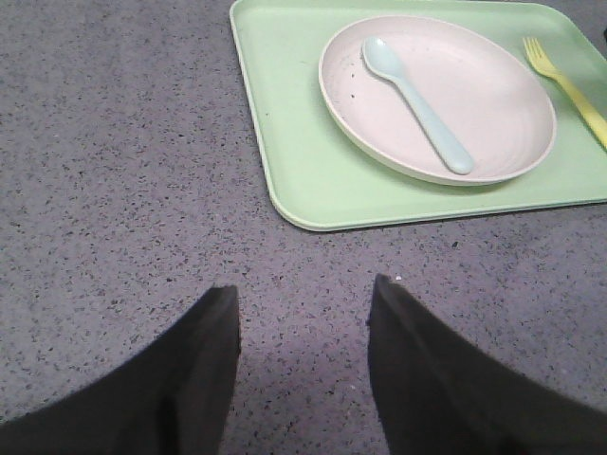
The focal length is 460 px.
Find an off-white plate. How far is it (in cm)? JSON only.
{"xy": [487, 97], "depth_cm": 42.0}
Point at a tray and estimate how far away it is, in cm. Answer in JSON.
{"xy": [325, 185], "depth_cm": 33.8}
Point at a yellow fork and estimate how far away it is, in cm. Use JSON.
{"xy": [538, 59], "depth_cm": 47.6}
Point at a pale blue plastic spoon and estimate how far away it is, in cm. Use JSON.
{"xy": [380, 57], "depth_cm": 41.7}
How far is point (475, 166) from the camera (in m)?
0.367
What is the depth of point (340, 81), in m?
0.400
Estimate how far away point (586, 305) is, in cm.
31.7
